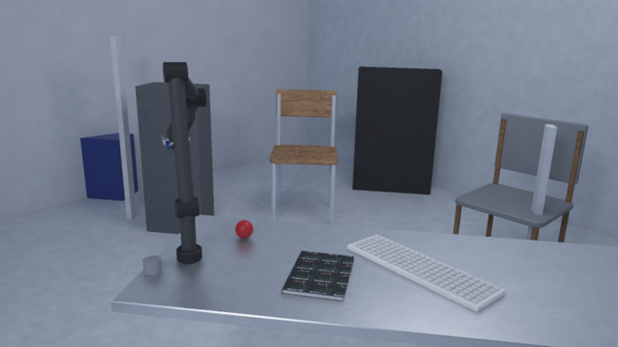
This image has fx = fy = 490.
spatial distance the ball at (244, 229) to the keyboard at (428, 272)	2 feet.
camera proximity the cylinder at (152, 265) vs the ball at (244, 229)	The cylinder.
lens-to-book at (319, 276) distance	4 feet.
